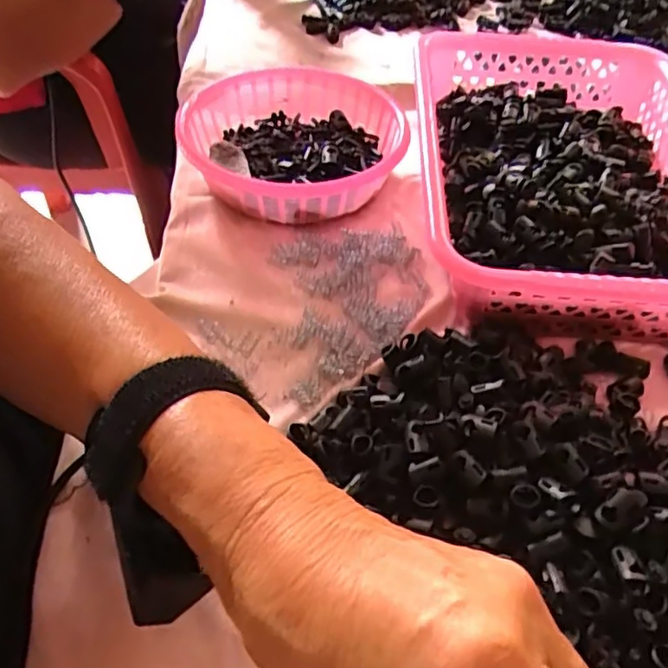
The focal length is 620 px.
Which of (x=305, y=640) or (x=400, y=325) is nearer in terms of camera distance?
(x=305, y=640)

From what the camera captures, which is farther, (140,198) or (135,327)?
(140,198)

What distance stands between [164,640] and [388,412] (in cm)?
14.7

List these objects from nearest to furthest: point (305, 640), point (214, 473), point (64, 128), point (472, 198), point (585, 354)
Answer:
point (305, 640)
point (214, 473)
point (585, 354)
point (472, 198)
point (64, 128)

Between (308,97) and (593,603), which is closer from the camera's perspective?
(593,603)

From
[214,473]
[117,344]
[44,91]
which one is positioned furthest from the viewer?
[44,91]

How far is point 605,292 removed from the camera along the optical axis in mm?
321

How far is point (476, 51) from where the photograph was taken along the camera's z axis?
0.513 meters

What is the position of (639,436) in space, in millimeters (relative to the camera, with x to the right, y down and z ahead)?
(165, 55, 330)

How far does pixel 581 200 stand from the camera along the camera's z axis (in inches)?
15.70

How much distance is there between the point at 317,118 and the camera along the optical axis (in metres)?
0.530

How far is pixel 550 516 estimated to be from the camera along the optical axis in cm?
29.0

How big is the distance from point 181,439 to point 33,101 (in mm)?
594

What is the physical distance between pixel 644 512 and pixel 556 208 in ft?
0.623

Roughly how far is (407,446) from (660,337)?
0.185 metres

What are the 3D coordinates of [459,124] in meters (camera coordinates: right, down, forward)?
(0.102, -0.169, 0.487)

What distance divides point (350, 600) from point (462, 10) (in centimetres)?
72.5

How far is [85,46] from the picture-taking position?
615 mm

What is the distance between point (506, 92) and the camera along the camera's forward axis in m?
0.498

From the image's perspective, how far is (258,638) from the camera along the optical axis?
18.9 centimetres

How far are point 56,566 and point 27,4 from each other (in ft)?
1.728

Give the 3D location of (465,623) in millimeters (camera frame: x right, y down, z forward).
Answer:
(36, 78, 171)

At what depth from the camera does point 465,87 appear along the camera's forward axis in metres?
0.525
